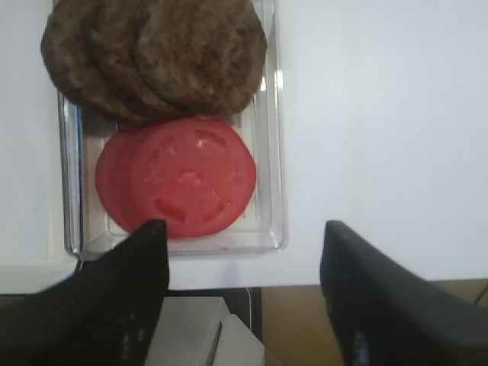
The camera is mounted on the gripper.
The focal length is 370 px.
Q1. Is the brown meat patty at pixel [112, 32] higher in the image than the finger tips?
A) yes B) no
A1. A

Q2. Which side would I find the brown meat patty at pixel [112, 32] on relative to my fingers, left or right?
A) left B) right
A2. A

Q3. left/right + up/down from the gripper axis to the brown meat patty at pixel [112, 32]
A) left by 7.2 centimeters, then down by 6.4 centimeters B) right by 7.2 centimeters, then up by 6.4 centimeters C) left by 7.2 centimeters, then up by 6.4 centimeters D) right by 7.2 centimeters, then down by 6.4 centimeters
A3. C

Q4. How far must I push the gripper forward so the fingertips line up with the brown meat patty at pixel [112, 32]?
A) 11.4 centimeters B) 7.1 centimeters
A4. A

